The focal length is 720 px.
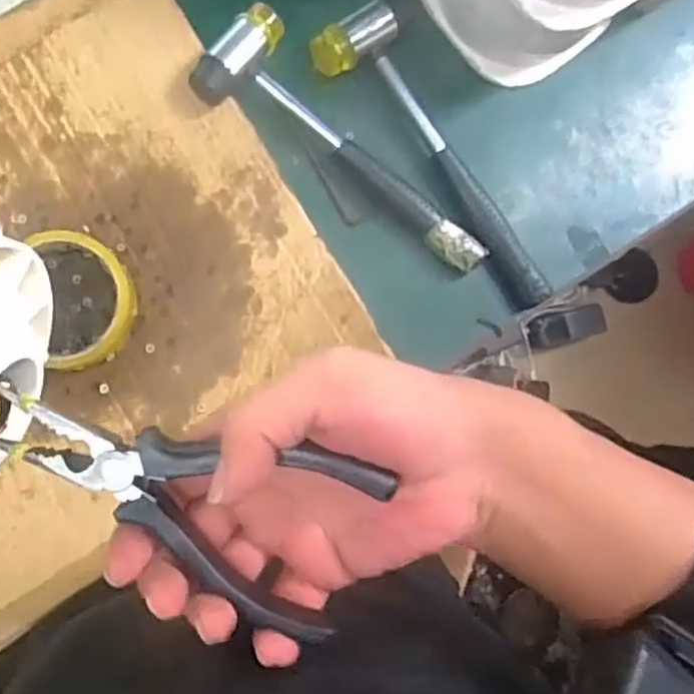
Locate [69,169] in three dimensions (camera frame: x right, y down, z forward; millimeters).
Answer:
(-204, -130, 497)

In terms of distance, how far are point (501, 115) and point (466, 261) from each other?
0.14 m

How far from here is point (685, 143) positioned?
59.6 centimetres

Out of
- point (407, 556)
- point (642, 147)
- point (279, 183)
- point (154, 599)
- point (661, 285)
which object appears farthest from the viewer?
point (661, 285)

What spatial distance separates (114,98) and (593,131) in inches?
14.83

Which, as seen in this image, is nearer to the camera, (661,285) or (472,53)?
(472,53)

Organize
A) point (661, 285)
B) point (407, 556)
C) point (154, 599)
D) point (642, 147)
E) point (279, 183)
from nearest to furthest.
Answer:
point (154, 599)
point (407, 556)
point (279, 183)
point (642, 147)
point (661, 285)

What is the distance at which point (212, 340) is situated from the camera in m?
0.51

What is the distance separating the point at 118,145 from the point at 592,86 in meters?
0.38

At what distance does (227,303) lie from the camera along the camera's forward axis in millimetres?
511

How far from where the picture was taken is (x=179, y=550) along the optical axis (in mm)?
268

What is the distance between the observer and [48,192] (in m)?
0.49

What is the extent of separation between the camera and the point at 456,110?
0.58m

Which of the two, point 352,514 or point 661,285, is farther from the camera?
point 661,285

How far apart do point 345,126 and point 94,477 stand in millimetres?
385

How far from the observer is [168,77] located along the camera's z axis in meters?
0.51

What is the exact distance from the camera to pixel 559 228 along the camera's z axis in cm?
57.5

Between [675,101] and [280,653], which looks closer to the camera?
[280,653]

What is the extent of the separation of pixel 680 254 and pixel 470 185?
0.95 meters

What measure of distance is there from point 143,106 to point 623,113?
378 millimetres

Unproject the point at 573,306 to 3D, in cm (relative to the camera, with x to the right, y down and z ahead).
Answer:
(37.9, -7.1, 128.4)

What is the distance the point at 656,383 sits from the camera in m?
1.47

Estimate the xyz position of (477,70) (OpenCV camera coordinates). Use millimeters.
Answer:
(100, -217, 568)
